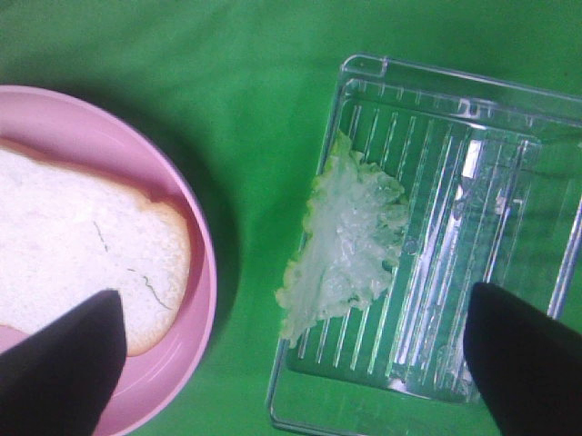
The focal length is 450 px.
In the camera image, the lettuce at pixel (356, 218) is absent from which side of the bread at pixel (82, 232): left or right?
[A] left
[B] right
[A] left

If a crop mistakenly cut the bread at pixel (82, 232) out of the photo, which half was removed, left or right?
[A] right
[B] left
[B] left

